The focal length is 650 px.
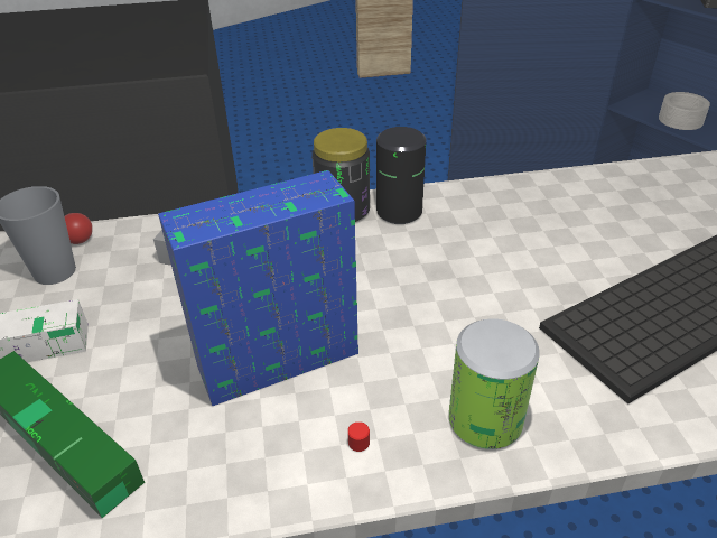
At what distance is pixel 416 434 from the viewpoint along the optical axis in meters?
0.64

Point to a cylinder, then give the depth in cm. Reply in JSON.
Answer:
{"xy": [359, 436], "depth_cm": 61.7}

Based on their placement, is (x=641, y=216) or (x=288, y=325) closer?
(x=288, y=325)

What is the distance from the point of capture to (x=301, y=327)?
66.4cm

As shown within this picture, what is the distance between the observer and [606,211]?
0.93 m

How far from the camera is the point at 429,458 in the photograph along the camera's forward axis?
621 mm

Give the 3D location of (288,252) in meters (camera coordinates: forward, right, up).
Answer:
(0.599, -0.065, 0.015)

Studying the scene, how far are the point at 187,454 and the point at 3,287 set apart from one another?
15.02 inches

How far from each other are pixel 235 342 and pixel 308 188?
0.17 meters

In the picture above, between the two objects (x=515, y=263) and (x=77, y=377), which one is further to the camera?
(x=515, y=263)

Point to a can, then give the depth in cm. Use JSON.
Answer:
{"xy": [400, 174], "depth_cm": 86.2}

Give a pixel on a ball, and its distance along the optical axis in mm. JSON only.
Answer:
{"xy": [78, 228], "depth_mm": 871}

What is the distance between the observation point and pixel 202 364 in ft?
2.08

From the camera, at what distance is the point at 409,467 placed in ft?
2.01

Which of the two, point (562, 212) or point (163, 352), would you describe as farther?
point (562, 212)

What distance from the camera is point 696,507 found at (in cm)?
133.4

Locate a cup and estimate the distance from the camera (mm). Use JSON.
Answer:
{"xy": [38, 232], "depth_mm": 773}

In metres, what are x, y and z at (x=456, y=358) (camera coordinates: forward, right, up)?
(0.590, 0.089, -0.081)

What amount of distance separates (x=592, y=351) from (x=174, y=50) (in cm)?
129.8

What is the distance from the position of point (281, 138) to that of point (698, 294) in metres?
2.03

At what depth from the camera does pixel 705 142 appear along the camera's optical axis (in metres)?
1.43
